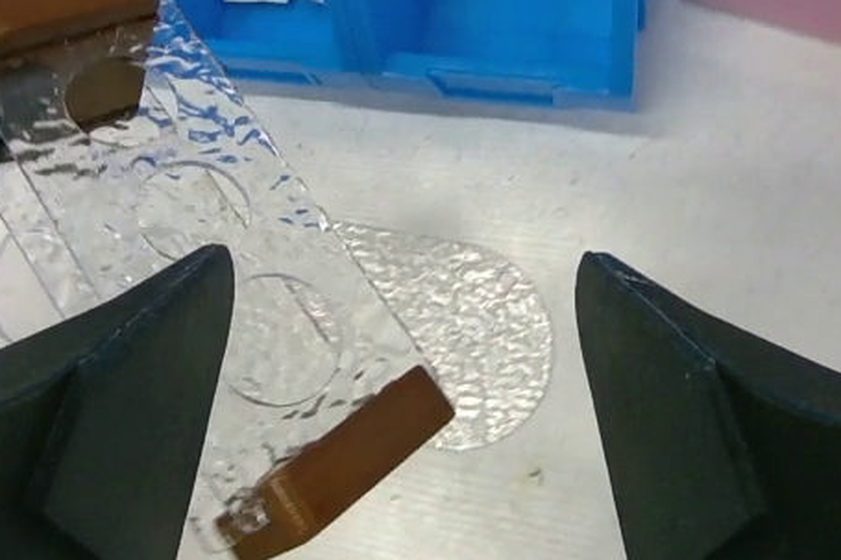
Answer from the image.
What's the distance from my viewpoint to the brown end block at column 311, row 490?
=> 7.4in.
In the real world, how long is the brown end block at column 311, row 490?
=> 2.8in.
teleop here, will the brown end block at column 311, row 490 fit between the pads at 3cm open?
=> Yep.
